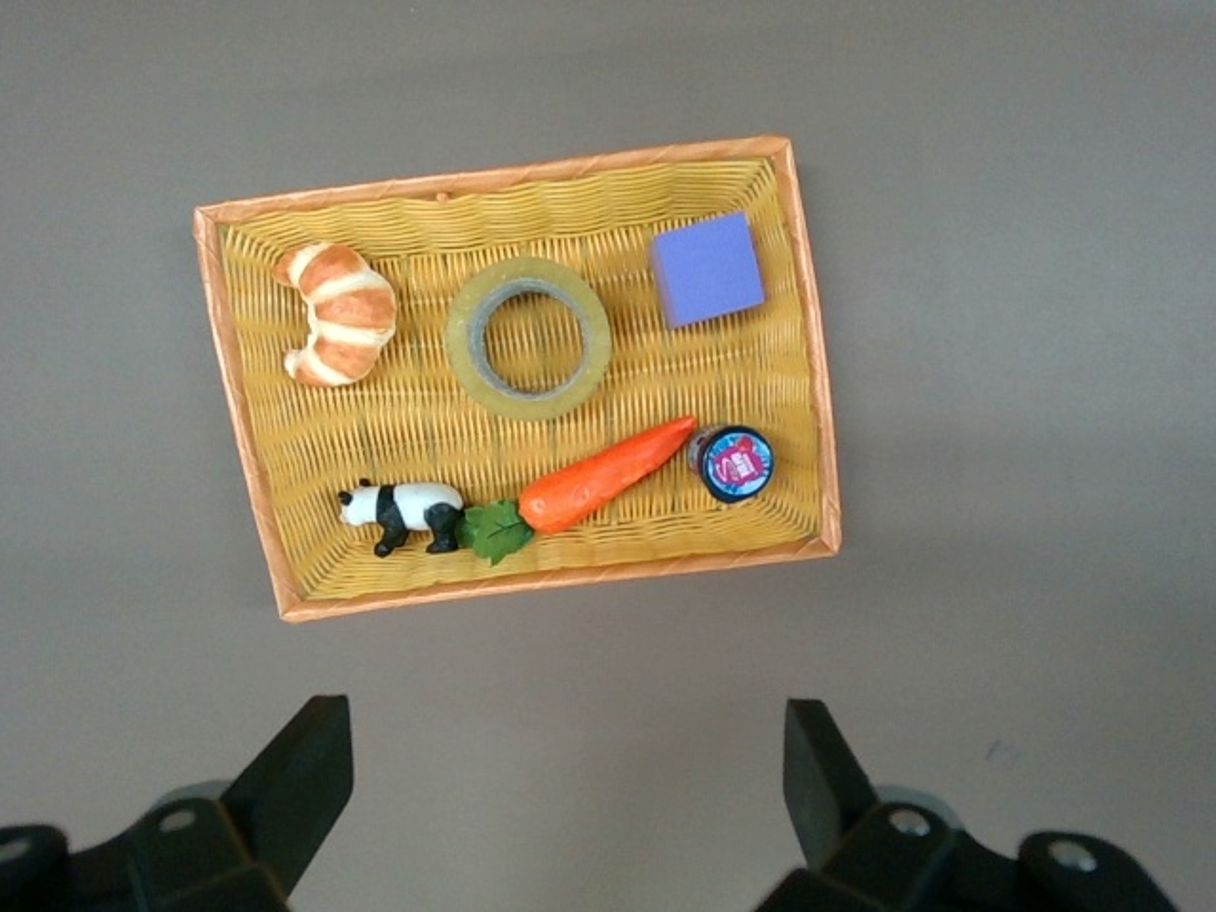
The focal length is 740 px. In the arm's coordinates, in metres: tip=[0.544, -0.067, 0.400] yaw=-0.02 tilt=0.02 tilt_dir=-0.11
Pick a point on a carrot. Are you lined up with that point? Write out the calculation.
Carrot: at (567, 494)
Going straight down, the gripper lands at: (592, 505)
Gap right in the picture ≈ -0.017 m
Gap up in the picture ≈ 0.009 m
Picture right, in the arm's axes = (cos(yaw), sin(yaw)) = (cos(-0.02), sin(-0.02)) = (1.000, -0.020)
Picture up, in the arm's axes = (-sin(yaw), cos(yaw)) = (0.020, 1.000)
Move = gap right × picture right + gap up × picture up = -0.017 × (1.000, -0.020) + 0.009 × (0.020, 1.000) = (-0.017, 0.009) m
New position = tip + move = (0.544, -0.067) + (-0.017, 0.009) = (0.527, -0.058) m
Distance to move = √((-0.017)² + 0.009²) = 0.019 m
Lined up (within 0.02 m)? 0.019 < 0.02, so yes
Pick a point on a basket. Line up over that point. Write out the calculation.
Basket: at (407, 422)
Going straight down, the gripper lands at: (592, 505)
Gap right in the picture ≈ -0.137 m
Gap up in the picture ≈ 0.061 m
Picture right, in the arm's axes = (cos(yaw), sin(yaw)) = (cos(-0.02), sin(-0.02)) = (1.000, -0.020)
Picture up, in the arm's axes = (-sin(yaw), cos(yaw)) = (0.020, 1.000)
Move = gap right × picture right + gap up × picture up = -0.137 × (1.000, -0.020) + 0.061 × (0.020, 1.000) = (-0.136, 0.064) m
New position = tip + move = (0.544, -0.067) + (-0.136, 0.064) = (0.408, -0.003) m
Distance to move = √((-0.136)² + 0.064²) = 0.150 m
Already lined up (within 0.02 m)? 0.150 ≥ 0.02, so no
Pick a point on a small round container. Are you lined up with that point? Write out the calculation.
Small round container: at (728, 455)
Going straight down, the gripper lands at: (592, 505)
Gap right in the picture ≈ 0.089 m
Gap up in the picture ≈ 0.039 m
Picture right, in the arm's axes = (cos(yaw), sin(yaw)) = (cos(-0.02), sin(-0.02)) = (1.000, -0.020)
Picture up, in the arm's axes = (-sin(yaw), cos(yaw)) = (0.020, 1.000)
Move = gap right × picture right + gap up × picture up = 0.089 × (1.000, -0.020) + 0.039 × (0.020, 1.000) = (0.090, 0.037) m
New position = tip + move = (0.544, -0.067) + (0.090, 0.037) = (0.634, -0.030) m
Distance to move = √(0.090² + 0.037²) = 0.097 m
Lined up (within 0.02 m)? 0.097 ≥ 0.02, so no
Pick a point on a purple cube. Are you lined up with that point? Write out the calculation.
Purple cube: at (707, 270)
Going straight down, the gripper lands at: (592, 505)
Gap right in the picture ≈ 0.079 m
Gap up in the picture ≈ 0.160 m
Picture right, in the arm's axes = (cos(yaw), sin(yaw)) = (cos(-0.02), sin(-0.02)) = (1.000, -0.020)
Picture up, in the arm's axes = (-sin(yaw), cos(yaw)) = (0.020, 1.000)
Move = gap right × picture right + gap up × picture up = 0.079 × (1.000, -0.020) + 0.160 × (0.020, 1.000) = (0.082, 0.158) m
New position = tip + move = (0.544, -0.067) + (0.082, 0.158) = (0.626, 0.091) m
Distance to move = √(0.082² + 0.158²) = 0.178 m
Lined up (within 0.02 m)? 0.178 ≥ 0.02, so no
